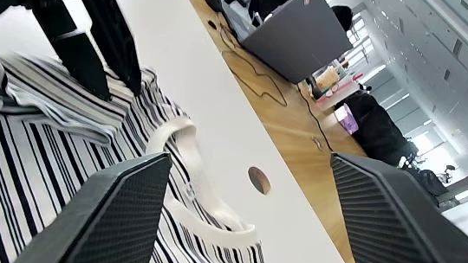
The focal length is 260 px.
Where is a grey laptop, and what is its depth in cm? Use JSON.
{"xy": [303, 36], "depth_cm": 76.4}
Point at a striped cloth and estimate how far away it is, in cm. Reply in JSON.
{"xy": [47, 134], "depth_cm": 19.3}
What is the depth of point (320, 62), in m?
0.90
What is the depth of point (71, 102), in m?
0.22
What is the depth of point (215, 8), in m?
0.75
